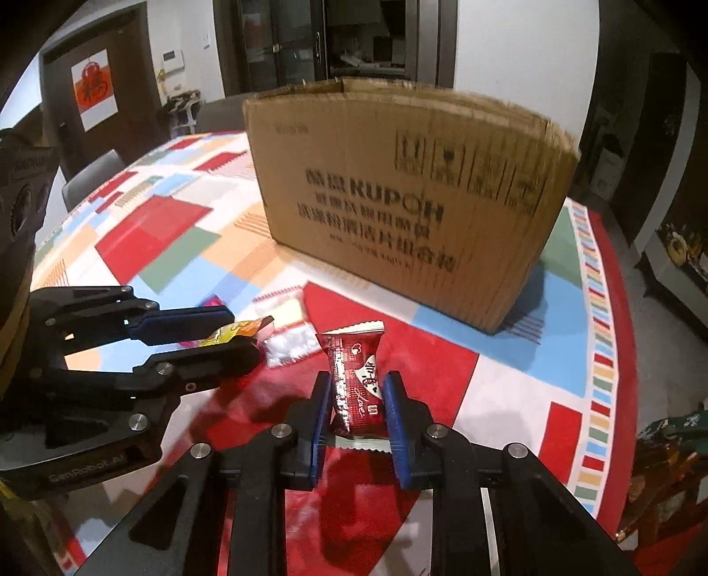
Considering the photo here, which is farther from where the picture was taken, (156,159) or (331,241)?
(156,159)

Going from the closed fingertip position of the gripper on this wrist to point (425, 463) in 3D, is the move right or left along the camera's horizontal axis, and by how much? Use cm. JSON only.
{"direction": "right", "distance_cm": 1.8}

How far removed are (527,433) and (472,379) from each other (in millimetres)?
59

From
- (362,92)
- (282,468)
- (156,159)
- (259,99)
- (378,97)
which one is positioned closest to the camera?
(282,468)

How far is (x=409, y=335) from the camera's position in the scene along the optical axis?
204mm

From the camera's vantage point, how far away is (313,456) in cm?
7.1

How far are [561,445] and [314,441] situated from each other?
183mm

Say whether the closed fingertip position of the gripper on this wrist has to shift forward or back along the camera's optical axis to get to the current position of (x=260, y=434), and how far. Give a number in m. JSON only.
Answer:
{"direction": "back", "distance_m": 0.055}

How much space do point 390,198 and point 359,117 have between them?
5.4 cm

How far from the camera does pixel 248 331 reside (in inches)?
4.70

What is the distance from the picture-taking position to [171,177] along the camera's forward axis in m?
0.464

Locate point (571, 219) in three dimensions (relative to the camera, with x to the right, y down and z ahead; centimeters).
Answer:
(33.8, -13.6, 31.9)

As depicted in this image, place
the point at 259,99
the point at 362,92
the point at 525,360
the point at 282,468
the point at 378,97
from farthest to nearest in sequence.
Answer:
the point at 362,92
the point at 525,360
the point at 259,99
the point at 378,97
the point at 282,468

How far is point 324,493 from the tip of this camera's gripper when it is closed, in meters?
0.080

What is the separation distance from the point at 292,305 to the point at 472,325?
14.4cm

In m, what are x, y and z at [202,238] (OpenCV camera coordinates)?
(-0.195, -0.084, 0.294)

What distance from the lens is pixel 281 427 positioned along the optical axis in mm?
78

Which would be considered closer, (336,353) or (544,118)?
(336,353)

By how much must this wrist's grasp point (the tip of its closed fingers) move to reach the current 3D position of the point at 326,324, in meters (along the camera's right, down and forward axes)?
(-0.025, -0.022, 0.083)

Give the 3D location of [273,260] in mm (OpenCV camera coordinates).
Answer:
(-84, -44, 260)

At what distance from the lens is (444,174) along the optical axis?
0.128 metres

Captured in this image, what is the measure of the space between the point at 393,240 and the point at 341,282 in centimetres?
7.2

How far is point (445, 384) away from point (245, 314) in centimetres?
16.9

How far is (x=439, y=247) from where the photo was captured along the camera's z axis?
0.165 metres

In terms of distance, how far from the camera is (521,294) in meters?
0.226

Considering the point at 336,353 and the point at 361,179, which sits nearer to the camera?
the point at 336,353

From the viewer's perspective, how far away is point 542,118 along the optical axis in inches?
6.25
